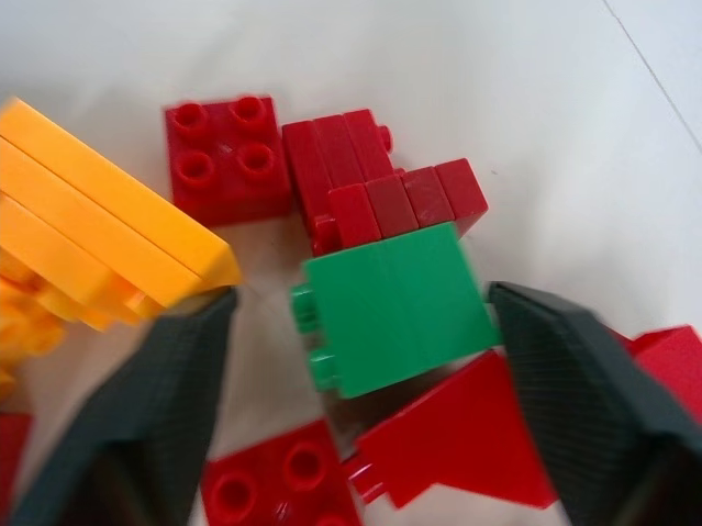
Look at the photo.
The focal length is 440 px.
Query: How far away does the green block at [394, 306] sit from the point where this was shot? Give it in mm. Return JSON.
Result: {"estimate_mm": 97}
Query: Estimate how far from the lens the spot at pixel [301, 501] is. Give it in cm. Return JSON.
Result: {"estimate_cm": 9}
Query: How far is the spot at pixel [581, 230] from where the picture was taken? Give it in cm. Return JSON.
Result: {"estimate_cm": 14}
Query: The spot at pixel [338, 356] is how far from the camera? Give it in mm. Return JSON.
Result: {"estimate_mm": 92}
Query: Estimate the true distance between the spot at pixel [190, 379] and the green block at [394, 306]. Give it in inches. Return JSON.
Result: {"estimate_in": 2}
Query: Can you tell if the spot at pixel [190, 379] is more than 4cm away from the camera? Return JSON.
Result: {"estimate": true}
